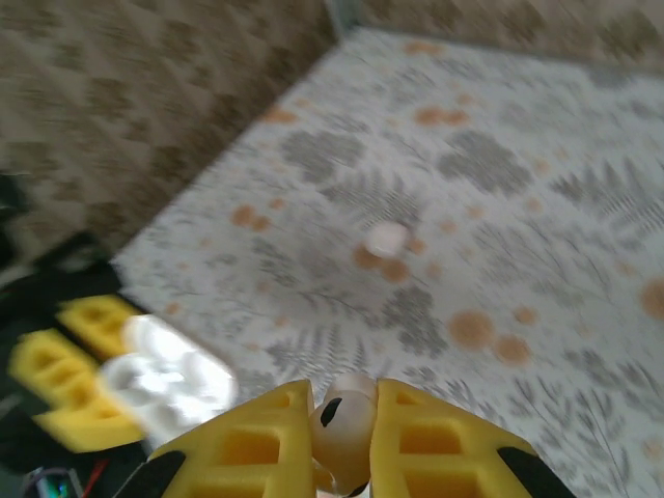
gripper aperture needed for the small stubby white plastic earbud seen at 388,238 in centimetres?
4.7 centimeters

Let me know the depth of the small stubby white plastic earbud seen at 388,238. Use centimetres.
46.7 centimeters

